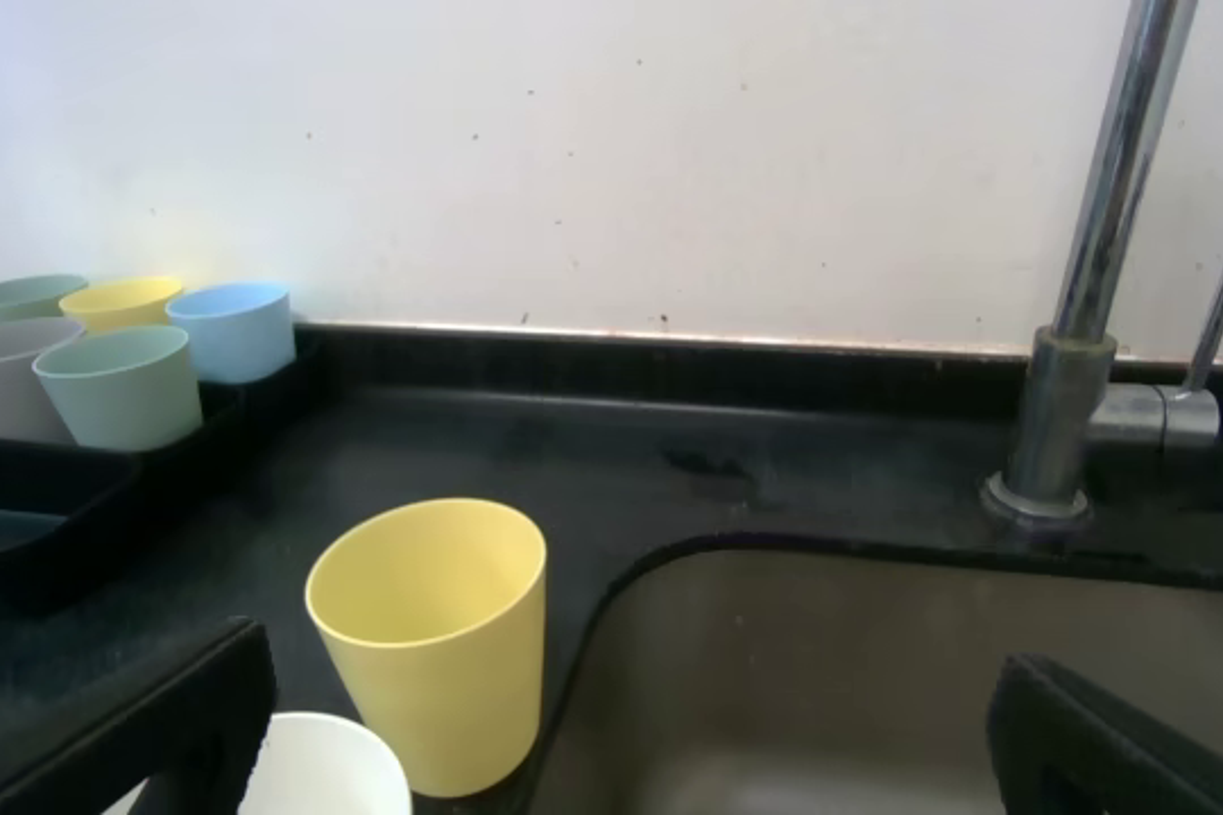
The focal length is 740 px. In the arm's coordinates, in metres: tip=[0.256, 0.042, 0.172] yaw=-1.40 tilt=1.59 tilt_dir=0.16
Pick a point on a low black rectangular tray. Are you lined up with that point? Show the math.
Low black rectangular tray: at (73, 530)
Spot straight below the gripper: below the picture
Gap right in the picture ~ -0.276 m
Gap up in the picture ~ 0.212 m
Picture right, in the arm's axes = (cos(yaw), sin(yaw)) = (cos(-1.40), sin(-1.40)) = (0.170, -0.985)
Picture up, in the arm's axes = (-sin(yaw), cos(yaw)) = (0.985, 0.170)
Move = gap right * picture right + gap up * picture up = -0.276 * (0.170, -0.985) + 0.212 * (0.985, 0.170) = (0.162, 0.308) m
Goal = tip + move = (0.256, 0.042) + (0.162, 0.308) = (0.418, 0.350) m
Distance to move = sqrt(0.162**2 + 0.308**2) = 0.348 m
Lined up (within 0.02 m)? 0.348 >= 0.02, so no
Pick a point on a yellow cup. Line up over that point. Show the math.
Yellow cup: at (424, 585)
Spot straight below the gripper: below the picture
Gap right in the picture ~ -0.087 m
Gap up in the picture ~ 0.148 m
Picture right, in the arm's axes = (cos(yaw), sin(yaw)) = (cos(-1.40), sin(-1.40)) = (0.170, -0.985)
Picture up, in the arm's axes = (-sin(yaw), cos(yaw)) = (0.985, 0.170)
Move = gap right * picture right + gap up * picture up = -0.087 * (0.170, -0.985) + 0.148 * (0.985, 0.170) = (0.131, 0.111) m
Goal = tip + move = (0.256, 0.042) + (0.131, 0.111) = (0.387, 0.153) m
Distance to move = sqrt(0.131**2 + 0.111**2) = 0.172 m
Lined up before the move (within 0.02 m)? 0.172 >= 0.02, so no
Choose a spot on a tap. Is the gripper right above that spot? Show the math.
Tap: at (1079, 410)
Spot straight below the gripper: below the picture
Gap right in the picture ~ 0.213 m
Gap up in the picture ~ 0.260 m
Picture right, in the arm's axes = (cos(yaw), sin(yaw)) = (cos(-1.40), sin(-1.40)) = (0.170, -0.985)
Picture up, in the arm's axes = (-sin(yaw), cos(yaw)) = (0.985, 0.170)
Move = gap right * picture right + gap up * picture up = 0.213 * (0.170, -0.985) + 0.260 * (0.985, 0.170) = (0.292, -0.166) m
Goal = tip + move = (0.256, 0.042) + (0.292, -0.166) = (0.548, -0.124) m
Distance to move = sqrt(0.292**2 + (-0.166)**2) = 0.336 m
Lined up (within 0.02 m)? 0.336 >= 0.02, so no
